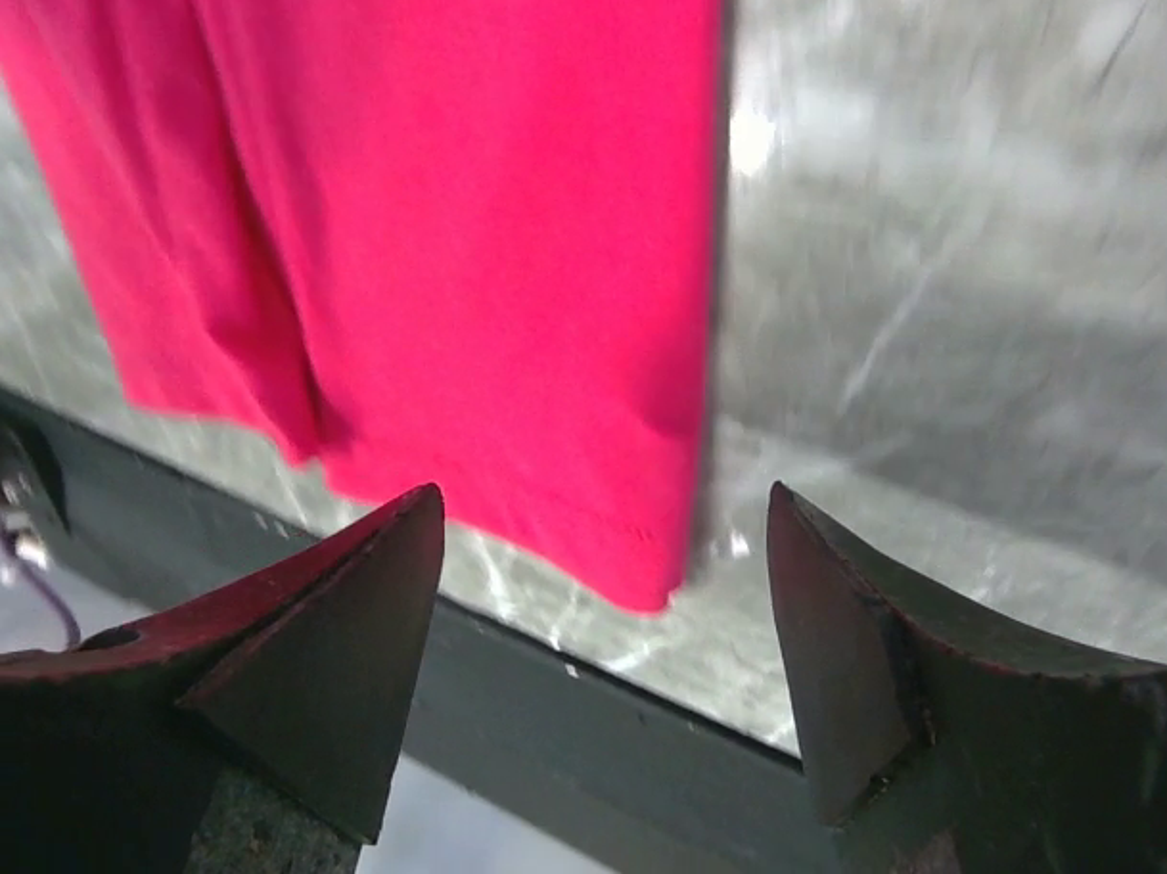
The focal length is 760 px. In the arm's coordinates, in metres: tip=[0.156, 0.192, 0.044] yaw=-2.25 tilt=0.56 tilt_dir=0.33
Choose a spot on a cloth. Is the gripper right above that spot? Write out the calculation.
Cloth: pixel (386, 202)
Spot straight below the gripper: (666, 429)
Offset right in the image ≈ -0.075 m
Offset up in the image ≈ 0.041 m
Image right, in the arm's axes = (cos(yaw), sin(yaw)) = (cos(-2.25), sin(-2.25)) = (-0.628, -0.778)
Image up, in the arm's axes = (-sin(yaw), cos(yaw)) = (0.778, -0.628)
Move = offset right × image right + offset up × image up = -0.075 × (-0.628, -0.778) + 0.041 × (0.778, -0.628) = (0.079, 0.033) m
Goal = tip + move = (0.156, 0.192) + (0.079, 0.033) = (0.235, 0.225) m
Distance to move = √(0.079² + 0.033²) = 0.086 m
Lined up (within 0.02 m)? 0.086 ≥ 0.02, so no
